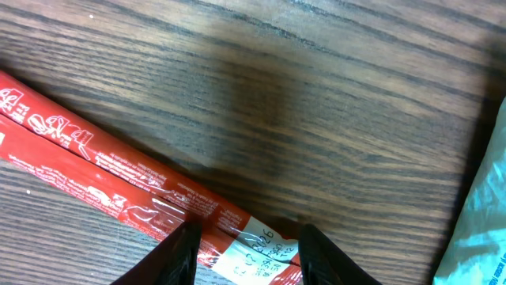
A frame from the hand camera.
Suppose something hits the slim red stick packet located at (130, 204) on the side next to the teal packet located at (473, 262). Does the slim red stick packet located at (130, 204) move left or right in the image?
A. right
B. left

B

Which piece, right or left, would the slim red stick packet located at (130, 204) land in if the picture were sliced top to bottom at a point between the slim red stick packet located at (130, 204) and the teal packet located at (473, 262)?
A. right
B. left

B

